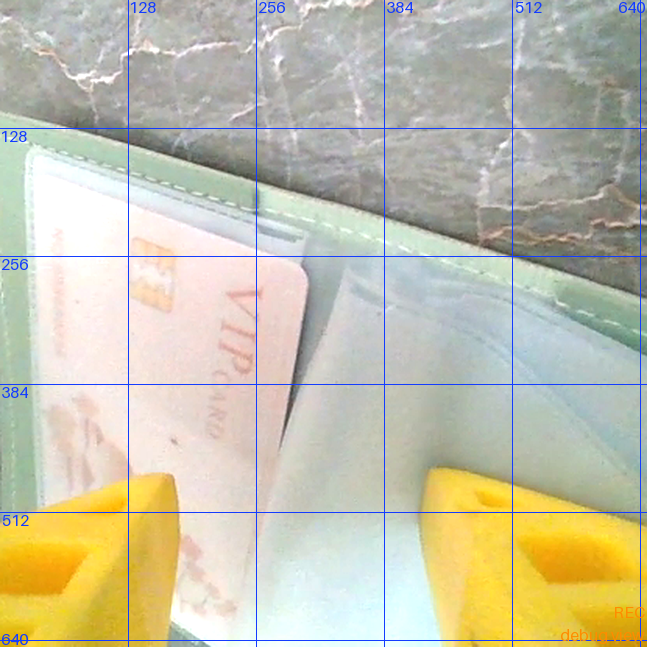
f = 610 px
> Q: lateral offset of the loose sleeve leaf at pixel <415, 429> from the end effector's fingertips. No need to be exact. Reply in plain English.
Something like 2 cm to the right.
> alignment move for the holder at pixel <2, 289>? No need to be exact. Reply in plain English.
Correction is 7 cm to the left and 1 cm up.
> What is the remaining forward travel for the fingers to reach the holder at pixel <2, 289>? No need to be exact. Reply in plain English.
5 cm along the approach axis.
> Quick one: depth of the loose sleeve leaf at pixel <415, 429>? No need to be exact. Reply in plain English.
That's 9 cm.
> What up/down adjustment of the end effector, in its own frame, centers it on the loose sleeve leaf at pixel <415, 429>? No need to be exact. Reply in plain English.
The loose sleeve leaf at pixel <415, 429> is 1 cm up.
